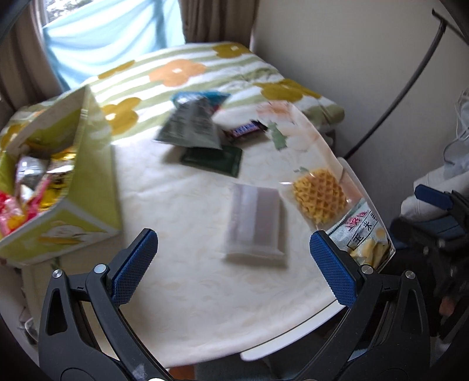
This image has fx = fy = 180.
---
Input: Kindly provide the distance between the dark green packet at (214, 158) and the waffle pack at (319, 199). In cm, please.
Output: 17.4 cm
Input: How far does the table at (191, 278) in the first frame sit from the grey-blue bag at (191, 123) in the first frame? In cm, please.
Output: 22.0 cm
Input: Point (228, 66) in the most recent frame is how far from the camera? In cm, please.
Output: 79.1 cm
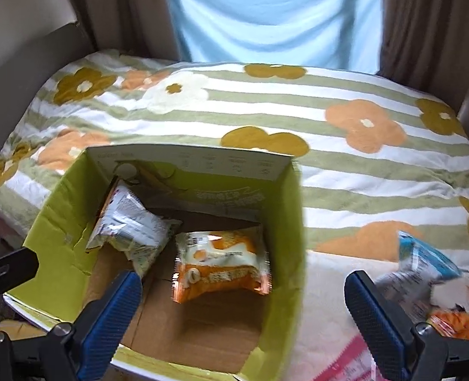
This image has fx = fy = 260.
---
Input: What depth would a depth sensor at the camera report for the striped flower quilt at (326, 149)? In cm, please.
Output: 74.0 cm
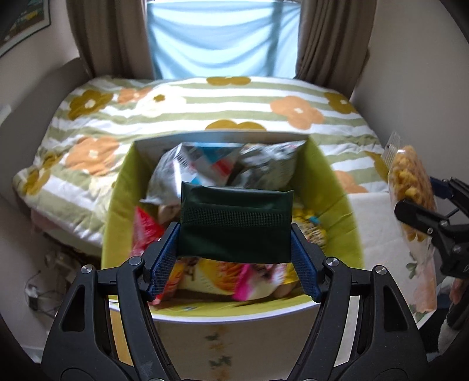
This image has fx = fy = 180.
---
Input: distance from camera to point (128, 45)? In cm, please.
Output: 83.5 cm
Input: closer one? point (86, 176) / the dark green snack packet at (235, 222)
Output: the dark green snack packet at (235, 222)
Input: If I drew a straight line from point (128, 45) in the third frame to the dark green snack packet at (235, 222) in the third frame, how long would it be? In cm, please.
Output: 142.7 cm
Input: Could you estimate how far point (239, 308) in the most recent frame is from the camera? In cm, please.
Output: 16.8 cm
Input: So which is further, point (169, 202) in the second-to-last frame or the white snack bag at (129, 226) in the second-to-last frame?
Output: point (169, 202) in the second-to-last frame
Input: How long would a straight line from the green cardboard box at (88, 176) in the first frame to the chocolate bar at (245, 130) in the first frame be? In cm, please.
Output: 25.4 cm
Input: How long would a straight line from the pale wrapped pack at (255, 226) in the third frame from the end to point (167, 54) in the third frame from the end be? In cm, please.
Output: 109.5 cm
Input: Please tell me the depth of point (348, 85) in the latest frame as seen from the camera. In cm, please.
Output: 105.4 cm
